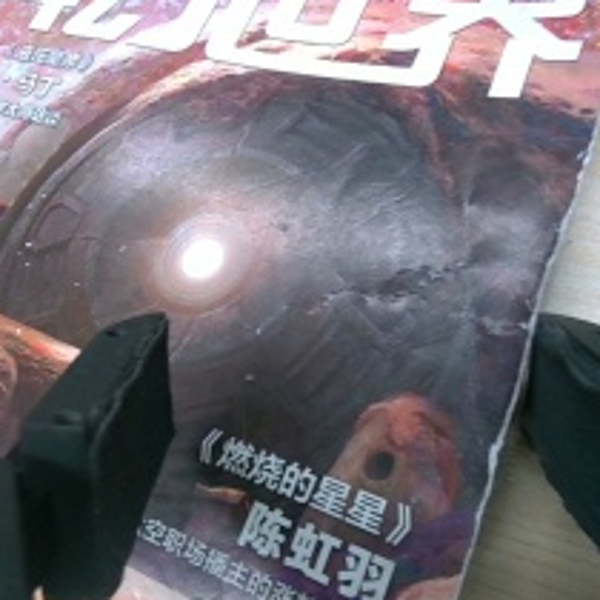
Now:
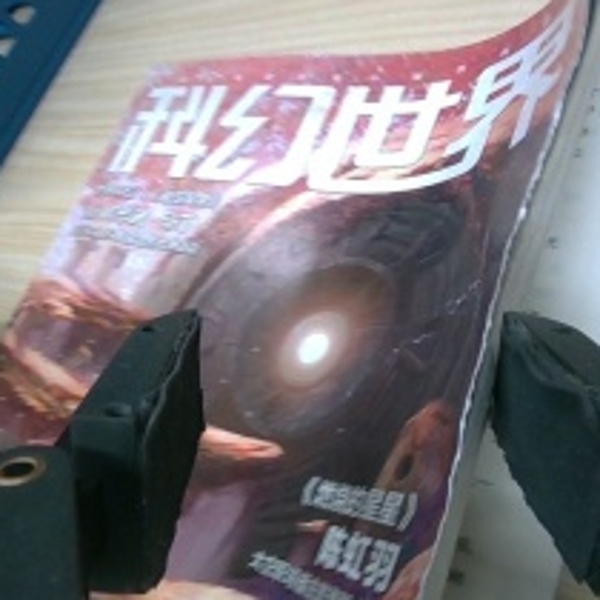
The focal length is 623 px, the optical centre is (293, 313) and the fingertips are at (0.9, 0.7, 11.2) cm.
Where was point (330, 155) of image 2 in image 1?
[235, 19]
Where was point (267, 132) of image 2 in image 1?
out of view
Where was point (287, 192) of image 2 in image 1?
[178, 60]
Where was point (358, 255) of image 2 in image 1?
[264, 149]
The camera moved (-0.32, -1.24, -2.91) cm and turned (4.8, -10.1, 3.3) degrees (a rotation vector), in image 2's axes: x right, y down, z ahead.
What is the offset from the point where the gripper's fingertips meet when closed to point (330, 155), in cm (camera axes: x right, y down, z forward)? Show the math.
Match in image 1: (235, 19)
Lens distortion: small
Without the rotation = (235, 19) rotated by (-4.8, 10.1, -3.3) degrees = (330, 82)
Shift in y = 82 - 155 = -73 px
Pixels from centre = 82 - 313 = -231 px
Depth = (focal length * move down - pixels from centre * move ahead) / shift = (623 * (-1.24) - (-231) * (-2.91)) / (-73) = (-772.52 - 672.21) / (-73) = -1444.73 / (-73) = 19.8 cm
Right of the camera = (x - centre x) * depth / focal length = (330 - 293) * 19.8 / 623 = 1.2 cm
Down from the camera = (y - centre y) * depth / focal length = (155 - 313) * 19.8 / 623 = -5.0 cm
From the fingertips = (right, down, depth) - fingertips = (1.2, -5.0, 19.8) - (0.9, 0.7, 11.2) = (0.3, -5.7, 8.6) cm
Between the fingers? no
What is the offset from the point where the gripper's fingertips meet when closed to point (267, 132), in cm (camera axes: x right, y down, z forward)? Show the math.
Match in image 1: out of view, so can't triangulate
Estimated depth ≈ 21.6 cm
Right of the camera = (x - centre x) * depth / focal length = (267 - 293) * 21.6 / 623 = -0.9 cm
Down from the camera = (y - centre y) * depth / focal length = (132 - 313) * 21.6 / 623 = -6.3 cm
From the fingertips = (right, down, depth) - fingertips = (-0.9, -6.3, 21.6) - (0.9, 0.7, 11.2) = (-1.8, -7.0, 10.4) cm
Between the fingers? no
